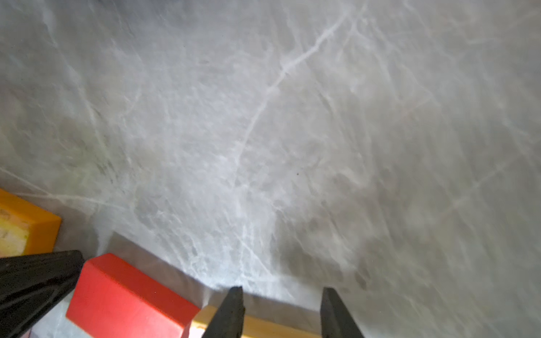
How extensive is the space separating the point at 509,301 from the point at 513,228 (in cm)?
2.8

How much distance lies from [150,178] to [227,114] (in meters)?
0.054

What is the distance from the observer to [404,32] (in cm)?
10.8

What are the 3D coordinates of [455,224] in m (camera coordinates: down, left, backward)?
(0.022, -0.079, -0.102)

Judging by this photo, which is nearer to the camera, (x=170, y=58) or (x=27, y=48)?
(x=170, y=58)

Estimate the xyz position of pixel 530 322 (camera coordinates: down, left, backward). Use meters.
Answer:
(0.058, -0.105, -0.095)

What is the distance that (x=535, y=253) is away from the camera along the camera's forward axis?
0.095 meters

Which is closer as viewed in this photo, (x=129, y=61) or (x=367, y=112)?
(x=367, y=112)

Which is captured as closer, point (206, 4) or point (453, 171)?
point (453, 171)

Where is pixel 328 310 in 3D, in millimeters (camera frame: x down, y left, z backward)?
(45, -20, -84)

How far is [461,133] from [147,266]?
0.539 feet

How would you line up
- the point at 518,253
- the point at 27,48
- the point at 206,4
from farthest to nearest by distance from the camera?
the point at 27,48 > the point at 206,4 > the point at 518,253

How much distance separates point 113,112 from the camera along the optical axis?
5.65 inches

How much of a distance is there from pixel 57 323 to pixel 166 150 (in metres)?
0.113

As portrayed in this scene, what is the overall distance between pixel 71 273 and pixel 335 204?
13.9 cm

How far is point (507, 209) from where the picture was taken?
0.320 feet

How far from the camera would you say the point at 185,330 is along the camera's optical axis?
11.4 centimetres

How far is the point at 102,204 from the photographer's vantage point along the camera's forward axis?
14.3cm

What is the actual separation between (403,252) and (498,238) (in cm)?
3.8

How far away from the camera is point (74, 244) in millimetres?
147

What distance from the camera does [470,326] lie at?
100mm

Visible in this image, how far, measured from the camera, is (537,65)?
9.6 cm

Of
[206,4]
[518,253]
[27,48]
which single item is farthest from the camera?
[27,48]
